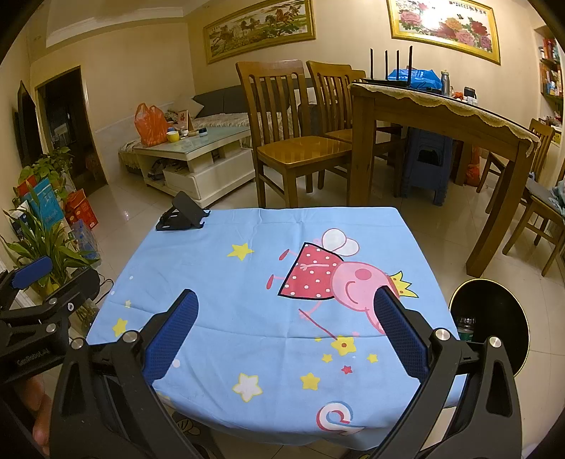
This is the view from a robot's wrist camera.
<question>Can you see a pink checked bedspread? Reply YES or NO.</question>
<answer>NO</answer>
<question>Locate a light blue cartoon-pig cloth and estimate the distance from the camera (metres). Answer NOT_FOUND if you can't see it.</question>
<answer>x=246, y=283, 0.36 meters</answer>
